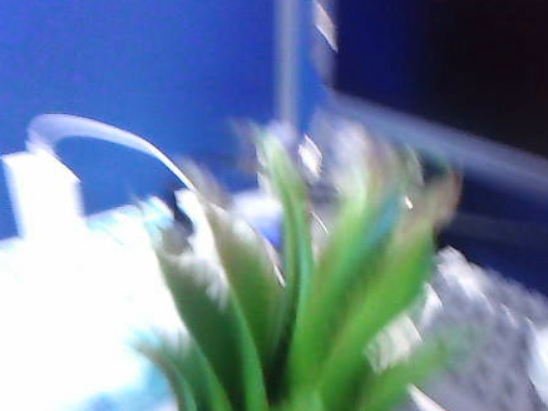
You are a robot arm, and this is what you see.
Which is farther from the spot the photo was taken from, pixel (532, 100) or pixel (321, 164)? Answer in a sentence.
Answer:
I think pixel (321, 164).
Now determine: pixel (267, 77) or pixel (47, 30), which is farther from the camera? Tell me briefly.
Answer:
Farther: pixel (267, 77)
Compute the depth of pixel (233, 4) in camera coordinates. Give it in centimeters. Answer in a sentence.
Answer:
I'd estimate 58.8 centimeters.
between pixel (129, 138) and pixel (35, 402) which is further from camera
Answer in a sentence.
Answer:
It would be pixel (129, 138).
How far does pixel (233, 4) sit from pixel (129, 138)? Give it in centimeters. Tell me briefly.
Answer:
approx 16.9 centimeters
